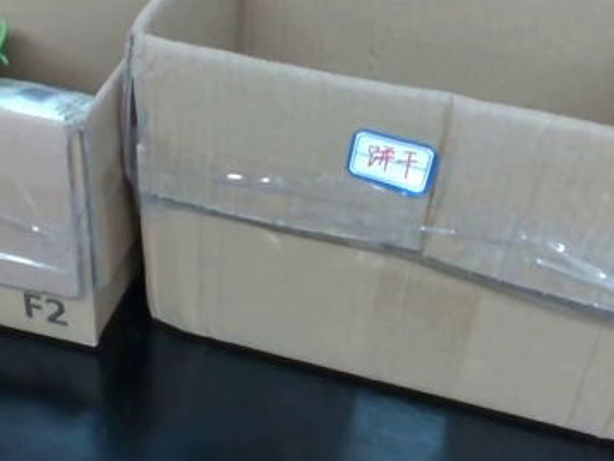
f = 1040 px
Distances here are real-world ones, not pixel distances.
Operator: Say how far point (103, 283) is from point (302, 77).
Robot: 6.8 in
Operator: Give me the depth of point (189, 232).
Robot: 21.6 in
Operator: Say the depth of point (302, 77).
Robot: 18.6 in
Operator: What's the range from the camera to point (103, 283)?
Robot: 22.3 in
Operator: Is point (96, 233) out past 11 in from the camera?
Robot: yes
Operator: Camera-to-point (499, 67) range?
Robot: 24.3 in
